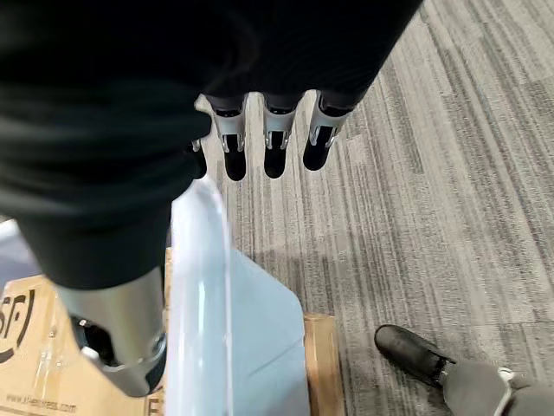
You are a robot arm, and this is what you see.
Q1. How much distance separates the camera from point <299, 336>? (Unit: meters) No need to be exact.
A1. From the viewpoint of this photo, point <299, 336> is 0.35m away.

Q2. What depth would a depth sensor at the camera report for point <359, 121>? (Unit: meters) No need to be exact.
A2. The scene depth at point <359, 121> is 0.65m.

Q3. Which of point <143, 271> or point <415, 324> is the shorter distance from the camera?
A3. In the comparison between point <143, 271> and point <415, 324>, the closer to the camera is point <143, 271>.

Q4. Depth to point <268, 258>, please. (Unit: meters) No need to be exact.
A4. The scene depth at point <268, 258> is 0.62m.

